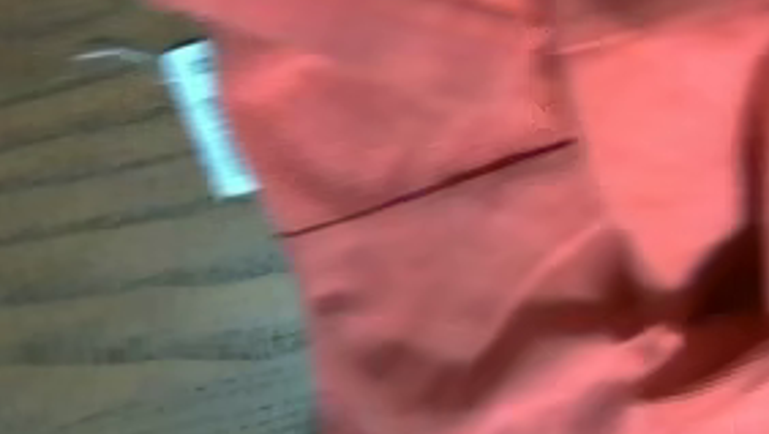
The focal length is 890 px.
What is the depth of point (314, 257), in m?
0.181
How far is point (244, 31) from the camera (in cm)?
15.9
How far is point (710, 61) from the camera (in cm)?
15.2
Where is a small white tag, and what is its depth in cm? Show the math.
Position in the image: (186, 61)
Endpoints: (182, 48), (232, 195)
Size in the image = √((232 - 182)² + (195 - 48)²) = 155 px
Actual size ≈ 3.2 cm
Distance = focal length · actual size / size in the image = 890 · 3.2 / 155 = 18.4 cm
